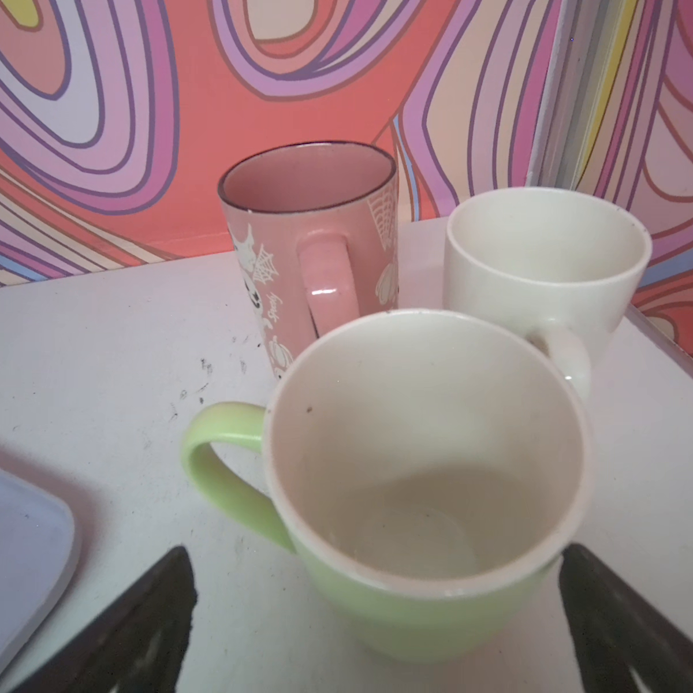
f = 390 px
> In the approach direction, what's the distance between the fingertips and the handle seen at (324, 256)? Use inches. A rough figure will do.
3 inches
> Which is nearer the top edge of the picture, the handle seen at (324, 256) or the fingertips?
the handle seen at (324, 256)
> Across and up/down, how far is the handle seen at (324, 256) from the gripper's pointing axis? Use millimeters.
left 15 millimeters, up 50 millimeters
